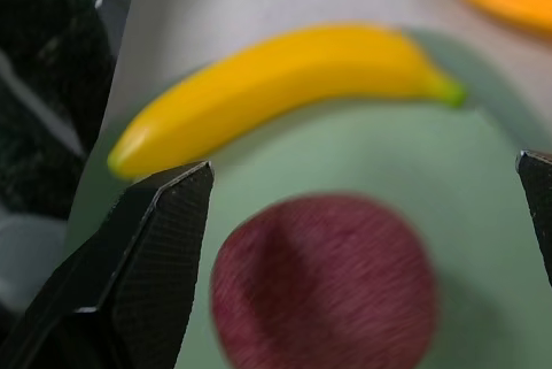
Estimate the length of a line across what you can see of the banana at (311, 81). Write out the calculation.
Real span ≈ 13.4 cm
Endpoints: (131, 122), (424, 57)
Span in pixels = √((424 - 131)² + (122 - 57)²) = 300 px
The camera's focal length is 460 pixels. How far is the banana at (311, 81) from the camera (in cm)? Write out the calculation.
Depth = focal length · real span / span in pixels = 460 · 13.4 / 300 = 20.5 cm
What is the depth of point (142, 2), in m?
0.346
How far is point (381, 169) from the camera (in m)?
0.196
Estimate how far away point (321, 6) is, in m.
0.297
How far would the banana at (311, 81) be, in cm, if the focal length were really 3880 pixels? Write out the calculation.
Depth = focal length · real span / span in pixels = 3880 · 13.4 / 300 = 173.3 cm
